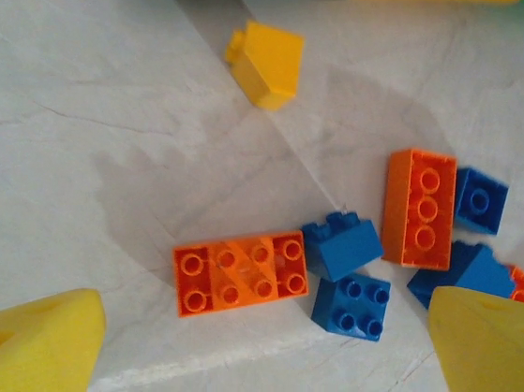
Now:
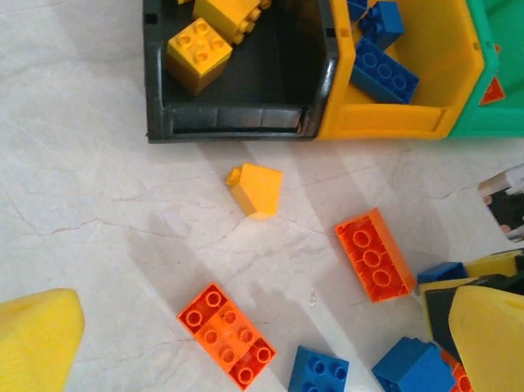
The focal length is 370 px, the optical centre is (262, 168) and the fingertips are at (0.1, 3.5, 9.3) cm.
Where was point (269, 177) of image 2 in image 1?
[285, 44]
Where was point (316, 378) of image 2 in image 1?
[349, 303]
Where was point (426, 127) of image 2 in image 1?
out of view
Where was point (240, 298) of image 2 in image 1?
[250, 212]
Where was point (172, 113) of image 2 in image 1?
out of view
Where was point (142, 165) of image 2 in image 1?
[104, 34]
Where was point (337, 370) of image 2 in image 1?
[377, 293]
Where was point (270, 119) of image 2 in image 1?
out of view
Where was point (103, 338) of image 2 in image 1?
[70, 265]
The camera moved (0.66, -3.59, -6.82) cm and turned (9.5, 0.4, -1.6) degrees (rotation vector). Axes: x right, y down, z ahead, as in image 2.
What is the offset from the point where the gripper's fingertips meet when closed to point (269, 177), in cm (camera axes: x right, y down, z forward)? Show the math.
Same point in image 1: (285, 44)
Lens distortion: small
Without the rotation = (285, 44) rotated by (-9.5, -0.4, 1.6) degrees = (284, 110)
Parallax in y = 110 - 177 = -67 px
Pixels from centre = 110 - 168 = -58 px
Depth = (focal length * move down - pixels from centre * move ahead) / parallax = (370 * (-3.59) - (-58) * (-6.82)) / (-67) = (-1328.3 - 395.56) / (-67) = -1723.86 / (-67) = 25.7 cm
Right of the camera = (x - centre x) * depth / focal length = (269 - 262) * 25.7 / 370 = 0.5 cm
Down from the camera = (y - centre y) * depth / focal length = (177 - 168) * 25.7 / 370 = 0.6 cm
From the fingertips = (right, down, depth) - fingertips = (0.5, 0.6, 25.7) - (0.1, 3.5, 9.3) = (0.4, -2.9, 16.4) cm
Between the fingers? no
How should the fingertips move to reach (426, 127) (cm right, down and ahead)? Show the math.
Same point in image 1: out of view, so can't triangulate
Depth: about 29.7 cm
Right of the camera = (x - centre x) * depth / focal length = (426 - 262) * 29.7 / 370 = 13.2 cm
Down from the camera = (y - centre y) * depth / focal length = (127 - 168) * 29.7 / 370 = -3.3 cm
From the fingertips = (right, down, depth) - fingertips = (13.2, -3.3, 29.7) - (0.1, 3.5, 9.3) = (13.1, -6.8, 20.4) cm
Between the fingers? no
